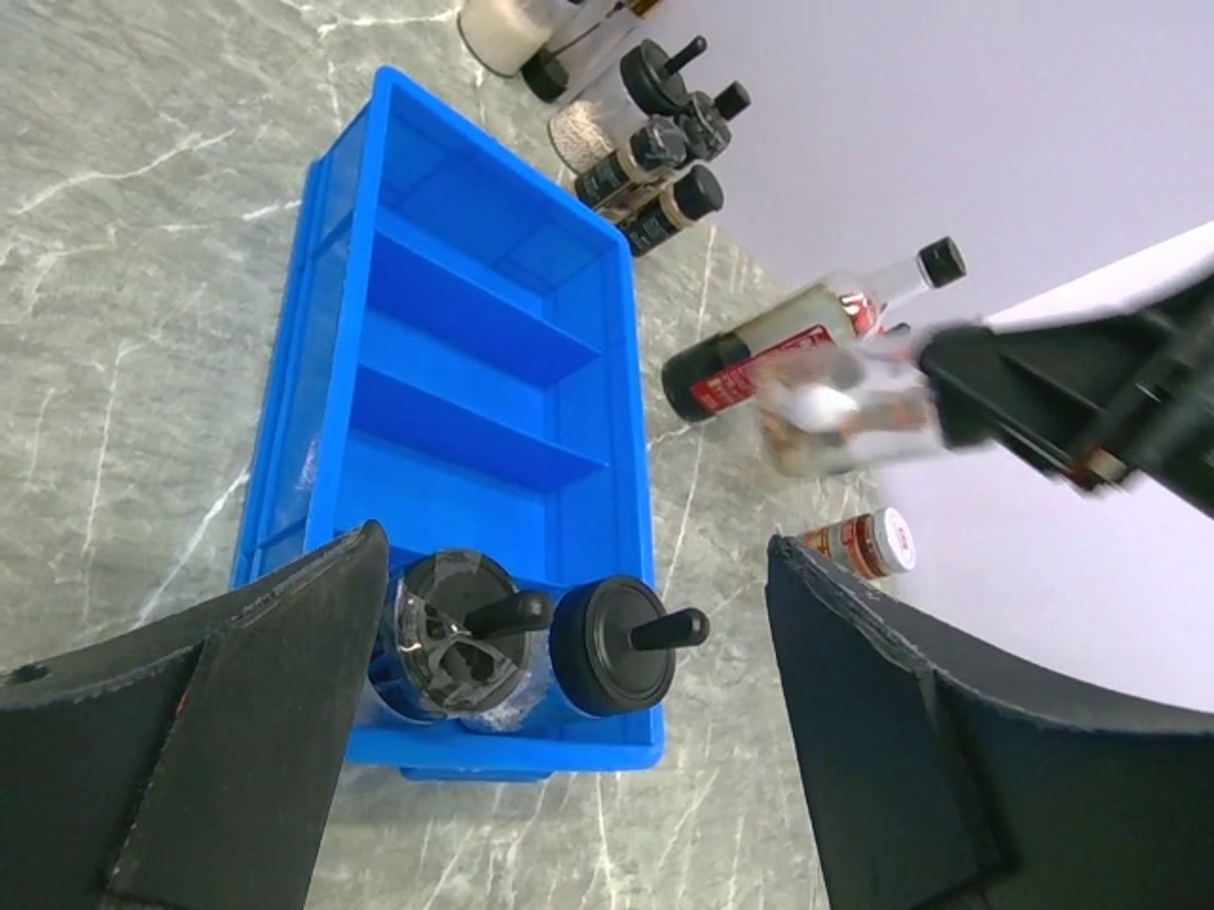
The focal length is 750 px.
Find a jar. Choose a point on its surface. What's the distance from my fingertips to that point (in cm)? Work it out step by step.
Where the fingertips would meet: at (574, 548), depth ≈ 14.9 cm
Jar: at (638, 90), depth ≈ 60.0 cm
Forward = object depth − fingertip depth = 60.0 − 14.9 = 45.1 cm
Right of the fingertips ≈ 3.4 cm
Down from the fingertips ≈ -31.8 cm
Distance = √(forward² + right² + down²) = √(45.1² + 3.4² + (-31.8)²) = 55.3 cm
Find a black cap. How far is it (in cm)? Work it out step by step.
Location: (613, 643)
Edge pixels: (585, 712), (648, 589)
Apparent span = √((648 − 585)² + (712 − 589)²) = 138 px
Real span ≈ 6.4 cm
Depth = focal length × real span / apparent span = 750 × 6.4 / 138 = 34.8 cm
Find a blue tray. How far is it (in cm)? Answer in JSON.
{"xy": [507, 389], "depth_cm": 49.8}
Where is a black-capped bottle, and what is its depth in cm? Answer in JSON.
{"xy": [693, 198], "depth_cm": 60.6}
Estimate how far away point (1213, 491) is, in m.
0.30
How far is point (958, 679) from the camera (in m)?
0.08
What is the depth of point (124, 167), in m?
0.36
